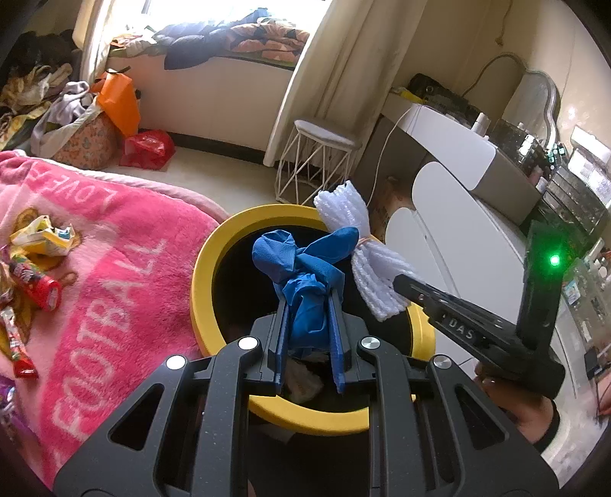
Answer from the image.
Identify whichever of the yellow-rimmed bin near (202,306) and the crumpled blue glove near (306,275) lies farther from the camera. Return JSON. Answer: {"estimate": "yellow-rimmed bin"}
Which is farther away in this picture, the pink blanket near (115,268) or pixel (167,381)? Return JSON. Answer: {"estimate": "pink blanket near (115,268)"}
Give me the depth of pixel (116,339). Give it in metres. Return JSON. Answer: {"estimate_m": 0.144}
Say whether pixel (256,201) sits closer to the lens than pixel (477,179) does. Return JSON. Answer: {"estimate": false}
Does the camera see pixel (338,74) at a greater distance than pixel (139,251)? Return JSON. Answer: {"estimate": true}
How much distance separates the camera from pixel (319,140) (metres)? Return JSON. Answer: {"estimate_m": 0.942}
